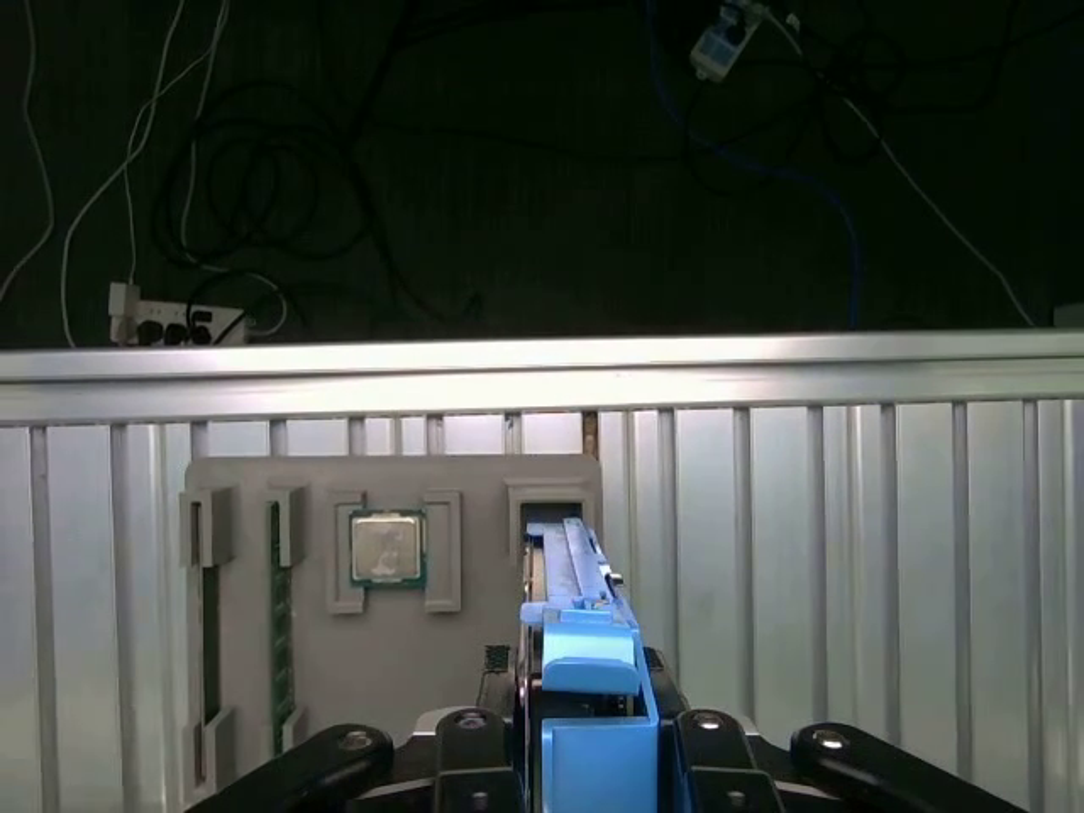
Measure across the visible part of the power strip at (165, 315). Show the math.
True size ~ 21.3 cm
Edge pixels: (109, 315), (241, 315)
Size in the image = 241 - 109 = 132 px
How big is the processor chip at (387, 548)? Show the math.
True size ~ 3.5 cm
Edge pixels: (387, 512), (387, 585)
Size in the image = 585 - 512 = 73 px
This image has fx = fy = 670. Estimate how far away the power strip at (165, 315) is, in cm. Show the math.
Depth = focal length * true size / size in the image = 670 * 21.3 / 132 = 108.1 cm
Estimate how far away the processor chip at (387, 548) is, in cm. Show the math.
Depth = focal length * true size / size in the image = 670 * 3.5 / 73 = 32.1 cm
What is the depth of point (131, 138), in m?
1.148
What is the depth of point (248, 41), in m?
1.148
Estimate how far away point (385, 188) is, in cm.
116.2
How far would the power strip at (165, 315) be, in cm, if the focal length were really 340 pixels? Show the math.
Depth = focal length * true size / size in the image = 340 * 21.3 / 132 = 54.9 cm
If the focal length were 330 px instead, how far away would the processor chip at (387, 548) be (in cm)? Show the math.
Depth = focal length * true size / size in the image = 330 * 3.5 / 73 = 15.8 cm
